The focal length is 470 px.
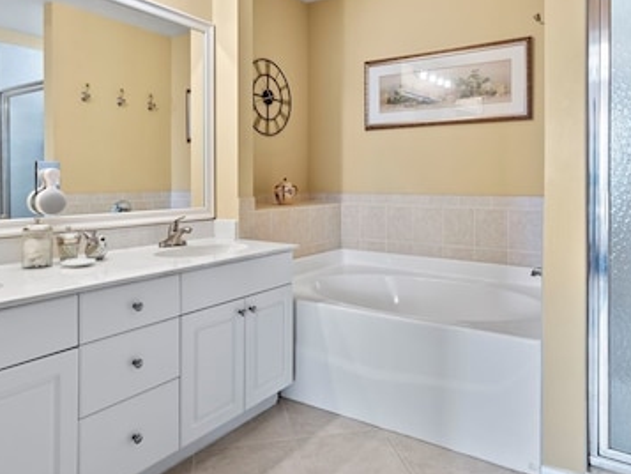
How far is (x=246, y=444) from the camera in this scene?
2.10 m

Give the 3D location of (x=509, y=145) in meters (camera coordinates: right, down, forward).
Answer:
(1.16, -0.55, 2.70)

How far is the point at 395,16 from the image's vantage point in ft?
9.91

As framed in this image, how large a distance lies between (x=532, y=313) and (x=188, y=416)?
1.70 metres

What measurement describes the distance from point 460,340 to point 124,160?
1704 millimetres

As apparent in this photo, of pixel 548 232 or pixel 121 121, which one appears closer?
pixel 548 232

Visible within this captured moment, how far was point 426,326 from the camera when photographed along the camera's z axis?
2.05 m

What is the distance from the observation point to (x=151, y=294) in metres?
1.66

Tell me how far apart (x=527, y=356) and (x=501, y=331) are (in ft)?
0.43

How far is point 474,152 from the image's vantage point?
2.83 metres

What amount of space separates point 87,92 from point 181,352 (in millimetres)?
1178

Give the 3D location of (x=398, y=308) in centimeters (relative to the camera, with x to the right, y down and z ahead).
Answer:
(53, 44, 299)

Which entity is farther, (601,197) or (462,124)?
(462,124)

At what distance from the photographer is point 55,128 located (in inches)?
74.9

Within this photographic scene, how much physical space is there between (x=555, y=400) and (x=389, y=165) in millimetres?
1839

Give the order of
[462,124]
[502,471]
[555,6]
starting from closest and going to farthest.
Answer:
1. [555,6]
2. [502,471]
3. [462,124]

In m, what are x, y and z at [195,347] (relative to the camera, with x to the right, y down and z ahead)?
(-0.45, 0.41, 1.84)

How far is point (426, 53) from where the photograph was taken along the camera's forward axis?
293cm

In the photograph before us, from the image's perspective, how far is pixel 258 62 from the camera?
299 cm

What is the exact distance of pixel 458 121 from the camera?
2.87m

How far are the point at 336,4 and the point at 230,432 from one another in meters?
2.83

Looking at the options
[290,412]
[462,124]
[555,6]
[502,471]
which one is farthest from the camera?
[462,124]
